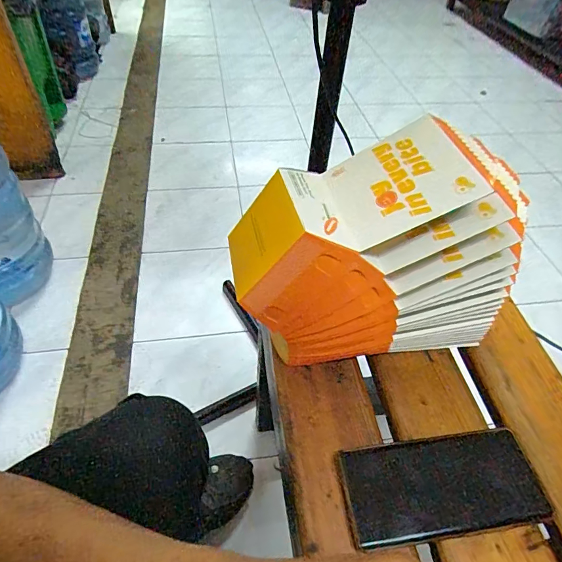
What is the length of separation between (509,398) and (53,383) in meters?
0.879

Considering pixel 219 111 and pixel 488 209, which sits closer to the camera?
pixel 488 209

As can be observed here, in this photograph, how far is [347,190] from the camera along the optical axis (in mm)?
382

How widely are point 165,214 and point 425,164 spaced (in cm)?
112.7

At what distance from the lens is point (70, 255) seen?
113.2 cm

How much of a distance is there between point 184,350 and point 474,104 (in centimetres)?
206.3

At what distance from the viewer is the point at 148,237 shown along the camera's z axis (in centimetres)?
121.7

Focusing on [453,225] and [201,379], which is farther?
[201,379]

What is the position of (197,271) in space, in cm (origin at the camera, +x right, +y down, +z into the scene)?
(-24.3, -2.8, 117.1)

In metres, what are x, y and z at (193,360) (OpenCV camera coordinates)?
(-0.205, 0.185, 0.942)

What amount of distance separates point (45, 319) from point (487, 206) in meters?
1.009

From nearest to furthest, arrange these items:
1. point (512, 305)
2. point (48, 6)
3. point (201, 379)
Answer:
point (512, 305) < point (201, 379) < point (48, 6)

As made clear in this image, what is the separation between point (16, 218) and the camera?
3.050 ft

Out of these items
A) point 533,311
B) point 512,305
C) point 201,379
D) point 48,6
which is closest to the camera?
point 512,305

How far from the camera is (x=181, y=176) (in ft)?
4.806

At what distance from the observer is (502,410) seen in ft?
1.332

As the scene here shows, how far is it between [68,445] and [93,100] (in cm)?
184.5

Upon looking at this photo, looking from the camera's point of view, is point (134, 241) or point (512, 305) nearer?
point (512, 305)

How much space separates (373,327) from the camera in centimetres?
37.7

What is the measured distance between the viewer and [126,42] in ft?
6.066

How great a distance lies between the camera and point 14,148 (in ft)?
4.178

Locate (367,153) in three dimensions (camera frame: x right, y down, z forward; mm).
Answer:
(80, -117, 370)

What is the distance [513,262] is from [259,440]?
636mm
